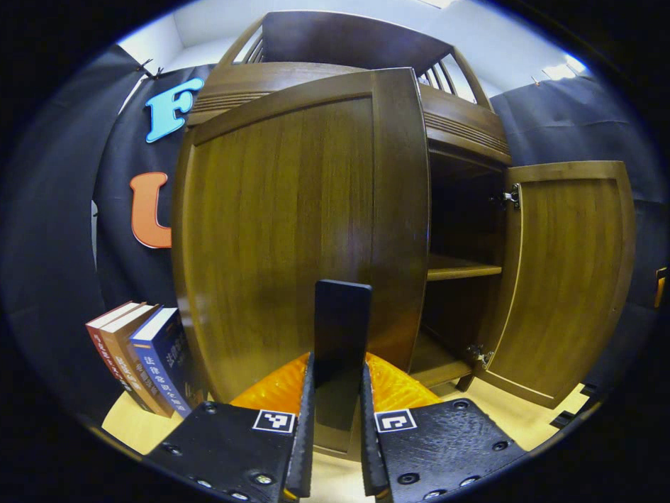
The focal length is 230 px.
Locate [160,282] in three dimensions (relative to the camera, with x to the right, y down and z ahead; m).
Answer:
(-0.588, 0.114, 0.592)

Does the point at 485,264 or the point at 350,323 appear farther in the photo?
the point at 485,264

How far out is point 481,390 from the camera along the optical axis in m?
0.37

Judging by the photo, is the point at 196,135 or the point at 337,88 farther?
the point at 196,135

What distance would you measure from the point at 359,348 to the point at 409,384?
33mm

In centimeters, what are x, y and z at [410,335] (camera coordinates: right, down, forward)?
(5.0, 6.4, 13.7)

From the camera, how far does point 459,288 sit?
0.48 m

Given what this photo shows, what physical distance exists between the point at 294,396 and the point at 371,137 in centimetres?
17.7

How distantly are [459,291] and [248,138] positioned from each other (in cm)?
53.8

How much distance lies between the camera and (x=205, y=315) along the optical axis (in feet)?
0.71

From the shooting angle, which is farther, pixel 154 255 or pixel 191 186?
pixel 154 255

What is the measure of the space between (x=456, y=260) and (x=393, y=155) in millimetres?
393

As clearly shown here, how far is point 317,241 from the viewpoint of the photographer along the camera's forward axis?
0.518ft

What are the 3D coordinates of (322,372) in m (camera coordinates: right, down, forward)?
(-0.007, 0.077, 0.110)

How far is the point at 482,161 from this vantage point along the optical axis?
1.007ft

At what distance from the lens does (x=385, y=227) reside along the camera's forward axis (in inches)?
5.41

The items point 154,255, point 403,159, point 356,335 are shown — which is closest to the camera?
point 356,335

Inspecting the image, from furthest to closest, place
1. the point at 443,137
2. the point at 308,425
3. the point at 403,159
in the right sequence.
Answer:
the point at 443,137
the point at 403,159
the point at 308,425

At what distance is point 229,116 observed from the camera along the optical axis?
168 mm

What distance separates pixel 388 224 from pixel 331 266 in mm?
51

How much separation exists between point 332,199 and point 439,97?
34.3 cm

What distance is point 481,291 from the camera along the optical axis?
1.306ft

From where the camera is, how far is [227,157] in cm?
17.6
